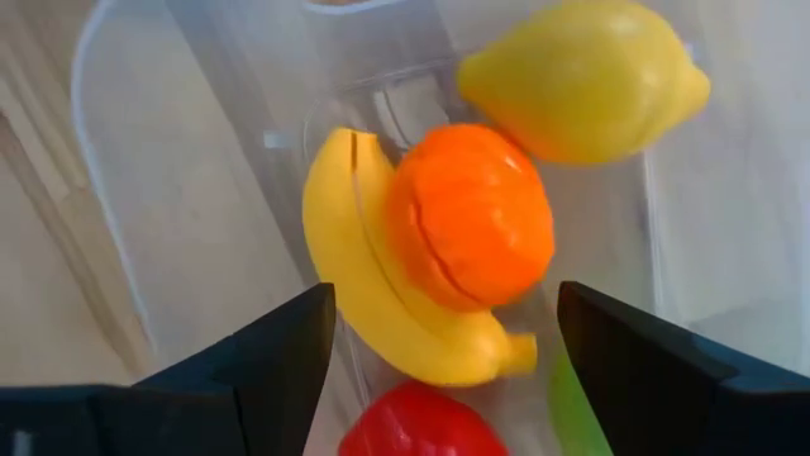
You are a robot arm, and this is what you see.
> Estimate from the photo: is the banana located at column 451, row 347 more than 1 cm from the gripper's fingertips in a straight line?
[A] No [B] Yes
B
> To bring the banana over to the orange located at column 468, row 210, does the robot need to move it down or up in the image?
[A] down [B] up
B
